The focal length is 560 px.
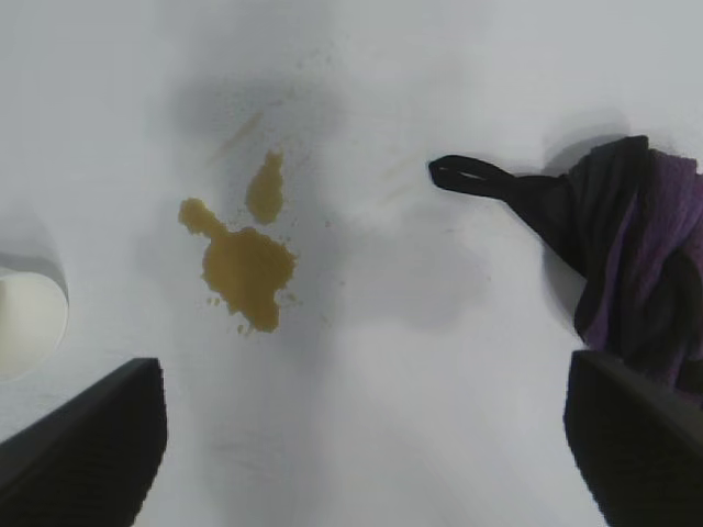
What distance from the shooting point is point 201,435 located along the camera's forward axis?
12.94 inches

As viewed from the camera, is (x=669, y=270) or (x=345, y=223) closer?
(x=669, y=270)

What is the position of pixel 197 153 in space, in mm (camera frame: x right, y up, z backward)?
(-93, 58, -334)

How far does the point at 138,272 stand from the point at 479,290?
0.205 metres

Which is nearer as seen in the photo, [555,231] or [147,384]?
[147,384]

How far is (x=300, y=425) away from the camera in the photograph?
1.013 ft

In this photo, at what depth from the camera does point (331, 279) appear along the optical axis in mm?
306

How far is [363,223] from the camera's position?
0.301 metres

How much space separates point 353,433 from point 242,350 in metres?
0.078

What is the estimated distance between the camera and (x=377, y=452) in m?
0.294

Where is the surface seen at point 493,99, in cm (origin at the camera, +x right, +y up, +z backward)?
(6.8, 7.5, -28.0)

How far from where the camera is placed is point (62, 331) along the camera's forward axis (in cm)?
36.4

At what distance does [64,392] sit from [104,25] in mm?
234

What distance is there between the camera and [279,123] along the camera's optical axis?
318mm

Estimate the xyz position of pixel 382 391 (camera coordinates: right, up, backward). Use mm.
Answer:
(14, -73, -295)

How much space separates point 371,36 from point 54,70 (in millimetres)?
216

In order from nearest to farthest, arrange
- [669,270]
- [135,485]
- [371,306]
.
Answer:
[135,485]
[669,270]
[371,306]

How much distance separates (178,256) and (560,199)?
21.6 centimetres

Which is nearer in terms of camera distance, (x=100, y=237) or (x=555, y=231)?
(x=555, y=231)

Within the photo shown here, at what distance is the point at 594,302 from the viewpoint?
0.241m

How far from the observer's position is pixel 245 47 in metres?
0.326

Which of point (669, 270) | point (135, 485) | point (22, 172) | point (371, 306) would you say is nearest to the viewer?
point (135, 485)

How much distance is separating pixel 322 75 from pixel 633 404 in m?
0.255
